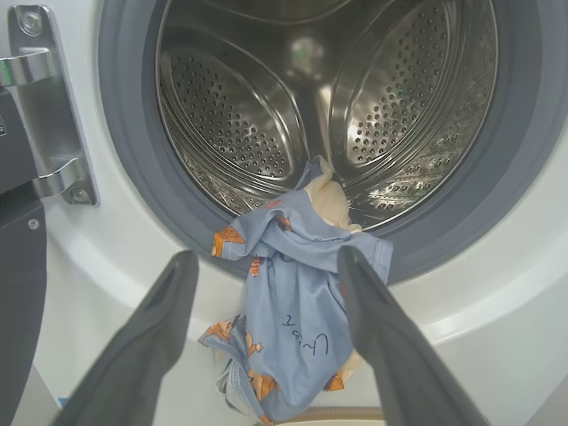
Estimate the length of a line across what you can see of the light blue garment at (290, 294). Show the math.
Real span: about 15.3 cm
Edge pixels: (231, 224), (346, 360)
Apparent span = sqrt((346 - 231)^2 + (360 - 224)^2) = 178 px
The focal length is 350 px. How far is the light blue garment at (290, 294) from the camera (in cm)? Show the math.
Distance from the camera = focal length * real span / apparent span = 350 * 15.3 / 178 = 30.1 cm
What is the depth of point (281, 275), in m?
0.30
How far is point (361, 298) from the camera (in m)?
0.08
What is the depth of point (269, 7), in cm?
52.0
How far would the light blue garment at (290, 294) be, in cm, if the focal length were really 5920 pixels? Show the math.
Distance from the camera = focal length * real span / apparent span = 5920 * 15.3 / 178 = 508.9 cm
